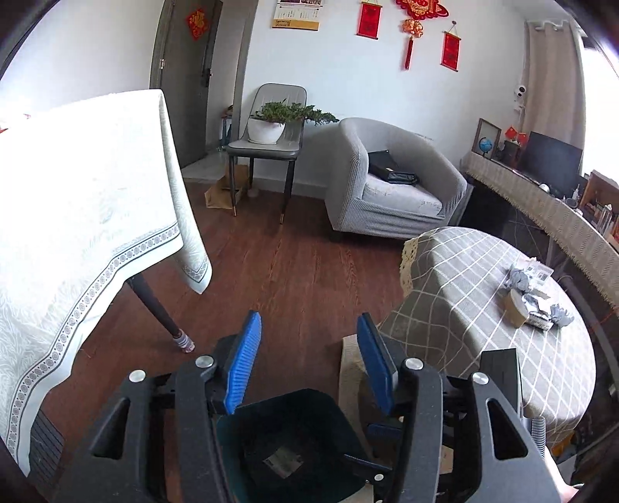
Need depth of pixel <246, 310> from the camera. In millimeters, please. 847 mm
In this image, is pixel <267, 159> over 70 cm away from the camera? yes
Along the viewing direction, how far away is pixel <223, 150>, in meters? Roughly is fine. 2.74 m
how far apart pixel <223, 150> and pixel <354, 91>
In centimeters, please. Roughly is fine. 203 cm
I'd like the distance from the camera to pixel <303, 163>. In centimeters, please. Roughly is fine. 161 cm
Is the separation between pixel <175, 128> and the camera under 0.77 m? no
